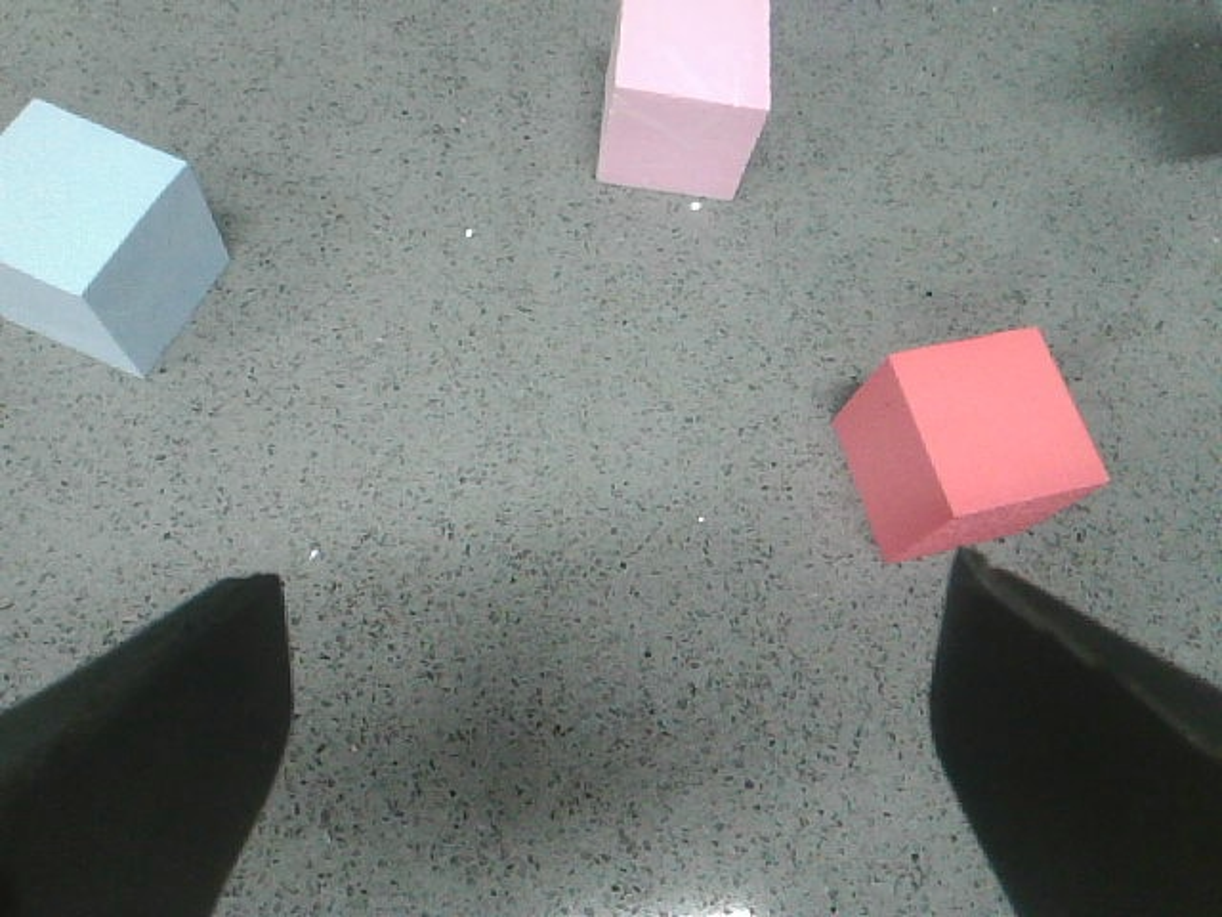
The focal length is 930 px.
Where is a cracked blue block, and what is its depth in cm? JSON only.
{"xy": [111, 249], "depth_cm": 30.7}
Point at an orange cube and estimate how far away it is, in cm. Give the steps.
Location: (965, 440)
Edge pixels: (854, 481), (1072, 399)
Size in the image = √((1072 − 854)² + (481 − 399)²) = 233 px
Physical size ≈ 8.2 cm
Depth = focal length × physical size / size in the image = 930 × 8.2 / 233 = 32.7 cm
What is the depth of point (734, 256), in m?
0.412
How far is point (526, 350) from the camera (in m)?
0.380
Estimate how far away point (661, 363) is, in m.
0.386
